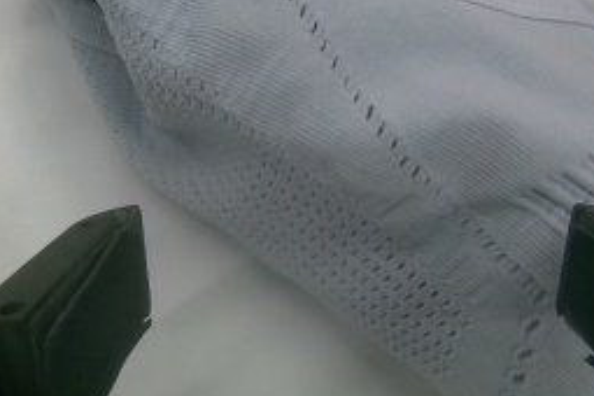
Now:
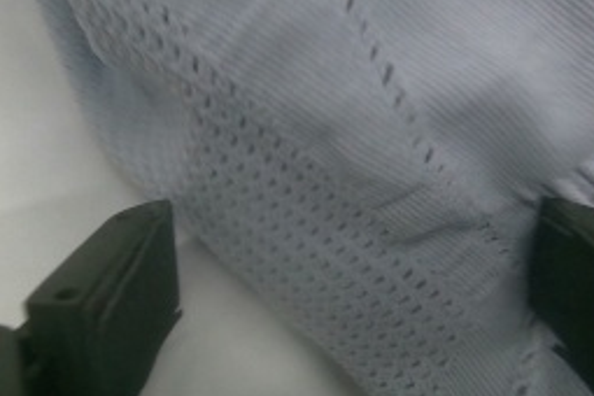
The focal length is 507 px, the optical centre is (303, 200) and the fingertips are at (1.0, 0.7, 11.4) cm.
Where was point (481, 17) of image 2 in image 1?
[436, 72]
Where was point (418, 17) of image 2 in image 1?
[388, 72]
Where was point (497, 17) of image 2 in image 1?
[449, 72]
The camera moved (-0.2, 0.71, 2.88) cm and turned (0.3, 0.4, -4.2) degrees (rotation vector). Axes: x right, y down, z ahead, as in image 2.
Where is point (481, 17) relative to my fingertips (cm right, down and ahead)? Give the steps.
In image 1: (436, 72)
Lens distortion: small
Corrected for the turn = (436, 72) rotated by (-0.3, -0.4, 4.2) degrees = (441, 85)
Parallax in y = 85 - 17 = 68 px
Pixels from centre = 85 - 200 = -115 px
Depth = (focal length × move down - pixels from centre × move ahead) / parallax = (507 × 0.71 - (-115) × 2.88) / 68 = (359.97 - (-331.2)) / 68 = 691.17 / 68 = 10.2 cm
Right of the camera = (x - centre x) × depth / focal length = (481 - 303) × 10.2 / 507 = 3.6 cm
Down from the camera = (y - centre y) × depth / focal length = (17 - 200) × 10.2 / 507 = -3.7 cm
From the fingertips = (right, down, depth) - fingertips = (3.6, -3.7, 10.2) - (1.0, 0.7, 11.4) = (2.6, -4.4, -1.2) cm
Would closing now pinch that exact spot? no
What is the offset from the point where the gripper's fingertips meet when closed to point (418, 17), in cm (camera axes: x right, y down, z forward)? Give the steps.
In image 1: (388, 72)
Lens distortion: small
Corrected for the turn = (388, 72) rotated by (-0.3, -0.4, 4.2) degrees = (393, 81)
Parallax in y = 81 - 17 = 64 px
Pixels from centre = 81 - 200 = -119 px
Depth = (focal length × move down - pixels from centre × move ahead) / parallax = (507 × 0.71 - (-119) × 2.88) / 64 = (359.97 - (-342.72)) / 64 = 702.69 / 64 = 11.0 cm
Right of the camera = (x - centre x) × depth / focal length = (418 - 303) × 11.0 / 507 = 2.5 cm
Down from the camera = (y - centre y) × depth / focal length = (17 - 200) × 11.0 / 507 = -4.0 cm
From the fingertips = (right, down, depth) - fingertips = (2.5, -4.0, 11.0) - (1.0, 0.7, 11.4) = (1.5, -4.7, -0.4) cm
Would closing now pinch that exact spot? no
